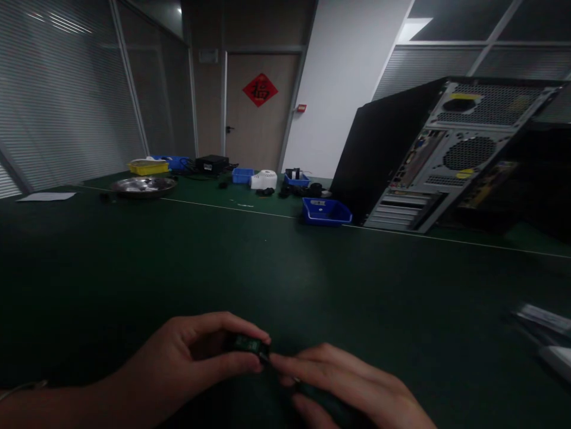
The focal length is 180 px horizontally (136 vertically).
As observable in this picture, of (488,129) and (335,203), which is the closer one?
(488,129)

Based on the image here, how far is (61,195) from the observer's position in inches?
18.77

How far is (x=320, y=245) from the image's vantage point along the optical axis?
582mm

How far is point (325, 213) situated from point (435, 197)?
26.2 centimetres

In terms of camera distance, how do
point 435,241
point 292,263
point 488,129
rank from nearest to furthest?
point 488,129, point 292,263, point 435,241

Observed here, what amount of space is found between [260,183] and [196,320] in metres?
0.648

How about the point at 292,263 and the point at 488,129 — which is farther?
the point at 292,263

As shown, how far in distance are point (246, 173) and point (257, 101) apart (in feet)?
8.557

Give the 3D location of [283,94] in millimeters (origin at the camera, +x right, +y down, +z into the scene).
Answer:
(-33, -2230, 2483)

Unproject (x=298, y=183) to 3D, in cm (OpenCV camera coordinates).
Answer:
(5.4, -18.6, 82.4)

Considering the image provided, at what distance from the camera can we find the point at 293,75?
2259mm

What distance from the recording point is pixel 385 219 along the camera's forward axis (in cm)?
56.2

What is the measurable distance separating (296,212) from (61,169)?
2232 millimetres

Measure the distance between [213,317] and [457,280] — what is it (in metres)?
0.791

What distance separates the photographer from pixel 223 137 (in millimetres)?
2938

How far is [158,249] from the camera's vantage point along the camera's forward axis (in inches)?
20.67

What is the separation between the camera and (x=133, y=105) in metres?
1.594

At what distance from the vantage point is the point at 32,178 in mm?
1133

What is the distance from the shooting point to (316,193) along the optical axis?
761 mm

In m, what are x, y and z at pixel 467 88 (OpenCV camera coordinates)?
(0.309, -0.289, 0.358)

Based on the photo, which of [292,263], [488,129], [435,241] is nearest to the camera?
[488,129]

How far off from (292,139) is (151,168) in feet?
8.498
